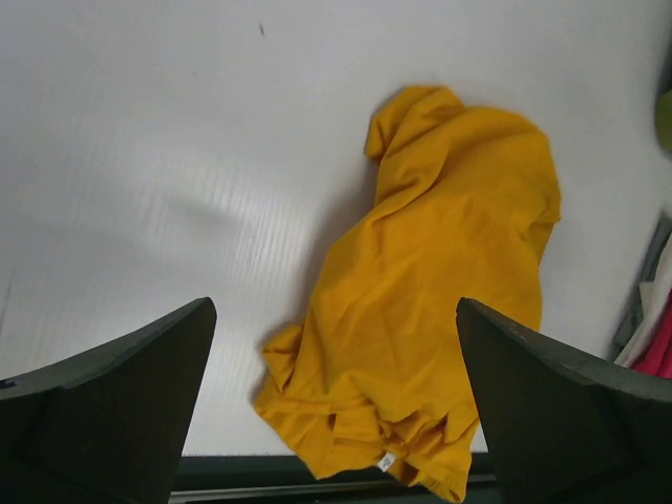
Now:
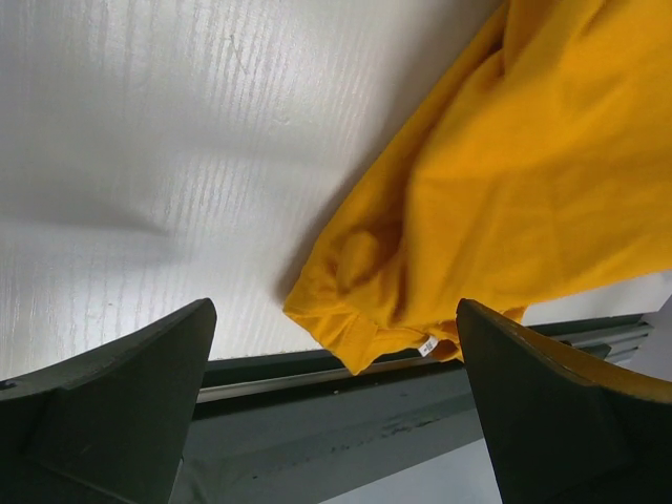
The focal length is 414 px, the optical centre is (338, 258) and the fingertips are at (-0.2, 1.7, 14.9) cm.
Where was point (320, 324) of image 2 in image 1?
[286, 425]
